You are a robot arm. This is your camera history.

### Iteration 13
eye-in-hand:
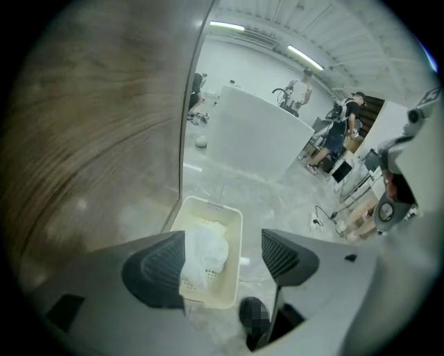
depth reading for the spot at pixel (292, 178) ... 1.23 meters
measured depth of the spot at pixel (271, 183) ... 0.98 meters
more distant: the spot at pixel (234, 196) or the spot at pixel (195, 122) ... The spot at pixel (195, 122)

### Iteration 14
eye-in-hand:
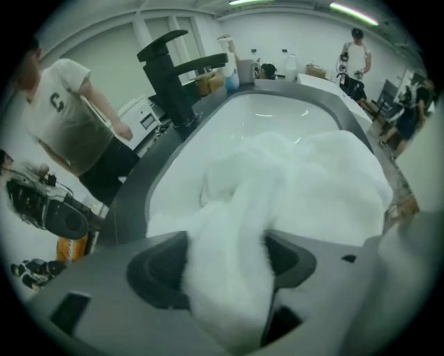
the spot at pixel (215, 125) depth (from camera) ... 0.24 meters
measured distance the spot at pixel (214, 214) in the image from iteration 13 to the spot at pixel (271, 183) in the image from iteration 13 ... 0.72 meters
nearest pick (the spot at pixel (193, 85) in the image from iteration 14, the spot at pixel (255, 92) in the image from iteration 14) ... The spot at pixel (255, 92) in the image from iteration 14
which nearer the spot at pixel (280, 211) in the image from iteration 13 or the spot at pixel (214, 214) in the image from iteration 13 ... The spot at pixel (214, 214) in the image from iteration 13
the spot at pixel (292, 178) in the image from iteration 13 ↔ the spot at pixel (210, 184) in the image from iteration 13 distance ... 1.09 meters
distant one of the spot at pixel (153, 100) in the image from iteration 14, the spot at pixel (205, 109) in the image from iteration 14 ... The spot at pixel (153, 100) in the image from iteration 14
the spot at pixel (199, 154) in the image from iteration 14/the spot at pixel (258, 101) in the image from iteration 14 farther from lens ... The spot at pixel (258, 101) in the image from iteration 14
